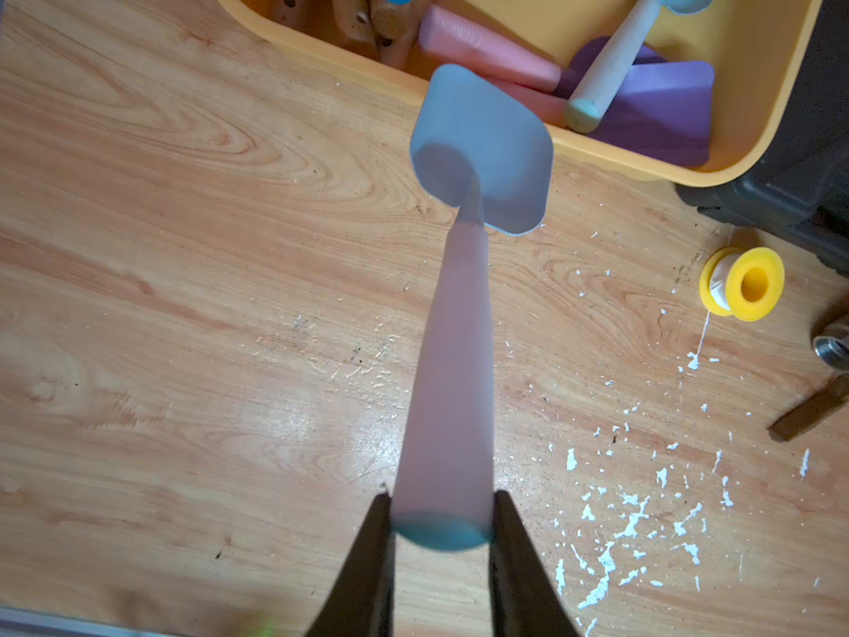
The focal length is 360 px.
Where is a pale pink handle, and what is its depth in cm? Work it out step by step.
Location: (456, 41)
Opposite edges: (421, 24), (556, 86)
Size in the image = √((556 - 421)² + (86 - 24)²) = 149 px
True size ≈ 10.2 cm
Depth = focal length · true size / size in the image = 360 · 10.2 / 149 = 24.6 cm
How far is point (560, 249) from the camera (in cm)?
29.4
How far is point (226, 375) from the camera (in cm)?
27.3
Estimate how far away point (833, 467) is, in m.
0.367
